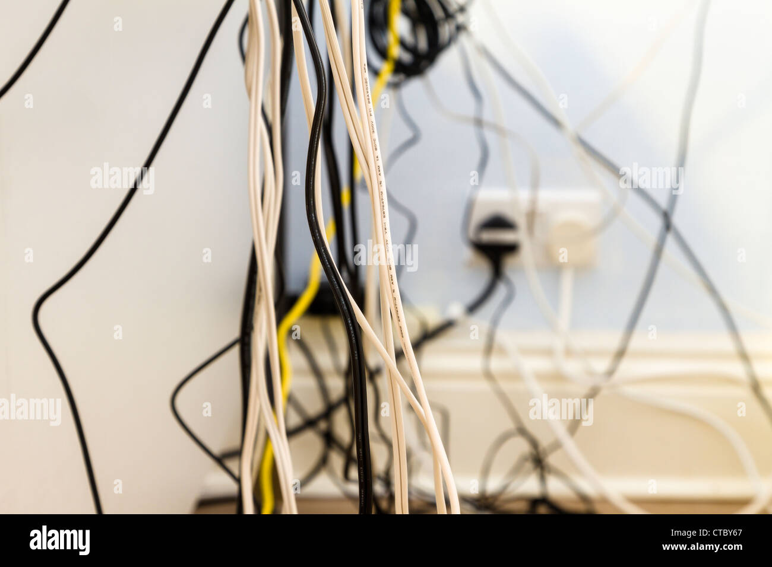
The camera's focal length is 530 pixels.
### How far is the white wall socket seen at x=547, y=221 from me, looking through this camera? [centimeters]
59.8 centimeters

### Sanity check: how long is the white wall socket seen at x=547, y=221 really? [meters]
0.146 meters

